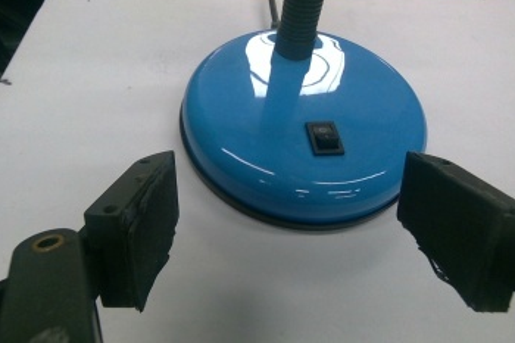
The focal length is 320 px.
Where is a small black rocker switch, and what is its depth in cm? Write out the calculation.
Location: (325, 137)
Opposite edges: (311, 142), (337, 135)
Span in the image = √((337 − 311)² + (142 − 135)²) = 27 px
True span ≈ 1.4 cm
Distance = focal length × true span ÷ span in the image = 320 × 1.4 ÷ 27 = 16.6 cm
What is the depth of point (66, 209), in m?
0.15
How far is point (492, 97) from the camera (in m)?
0.23
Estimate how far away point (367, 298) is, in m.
0.14
